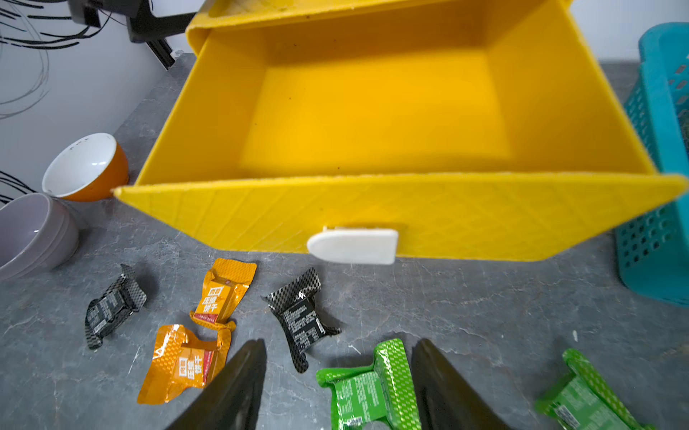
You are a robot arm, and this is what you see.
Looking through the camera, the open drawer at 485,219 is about 9 centimeters away.
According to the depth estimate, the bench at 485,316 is 24 centimeters from the camera.
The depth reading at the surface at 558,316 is 23 centimeters.
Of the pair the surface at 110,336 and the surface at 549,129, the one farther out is the surface at 110,336.
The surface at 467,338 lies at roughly 24 centimeters from the camera.
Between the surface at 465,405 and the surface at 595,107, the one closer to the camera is the surface at 465,405.
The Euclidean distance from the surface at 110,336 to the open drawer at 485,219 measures 42 centimeters.
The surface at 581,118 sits 9 centimeters from the camera.
